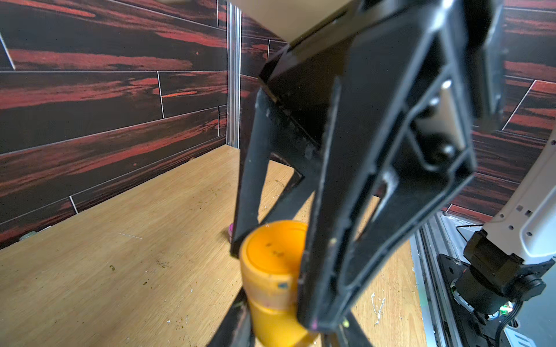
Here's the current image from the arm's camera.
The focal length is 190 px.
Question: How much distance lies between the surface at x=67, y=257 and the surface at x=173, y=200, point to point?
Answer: 19.3 cm.

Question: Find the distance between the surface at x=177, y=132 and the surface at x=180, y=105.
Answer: 7.5 cm.

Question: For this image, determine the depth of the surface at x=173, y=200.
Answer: 48.3 cm.

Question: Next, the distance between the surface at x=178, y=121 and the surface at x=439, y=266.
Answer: 75.5 cm.

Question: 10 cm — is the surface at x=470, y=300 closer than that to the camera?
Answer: Nope.

